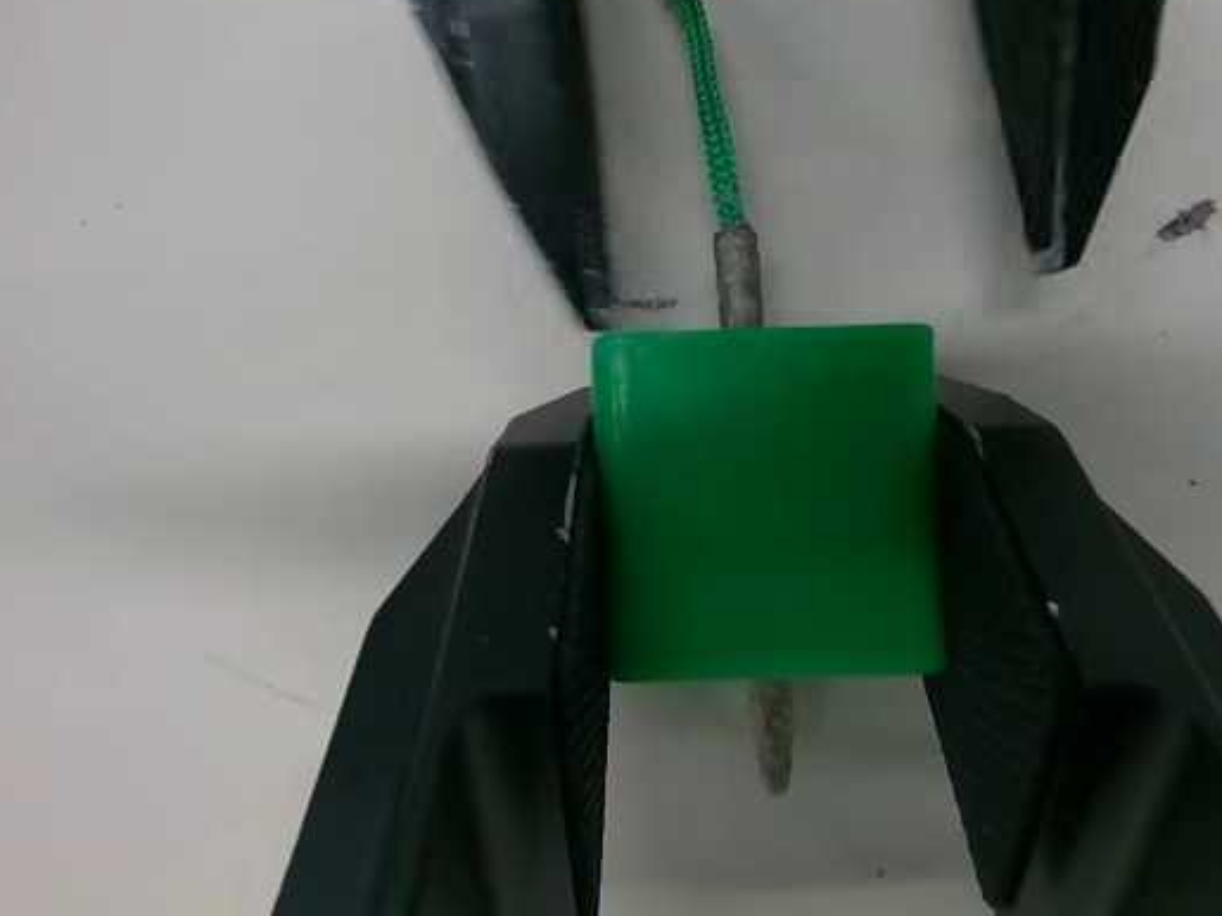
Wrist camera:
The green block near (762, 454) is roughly 2.7 centimetres across.
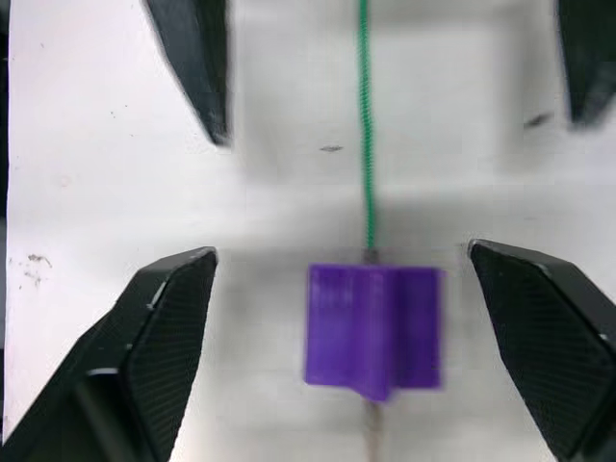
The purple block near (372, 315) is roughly 3.0 centimetres across.
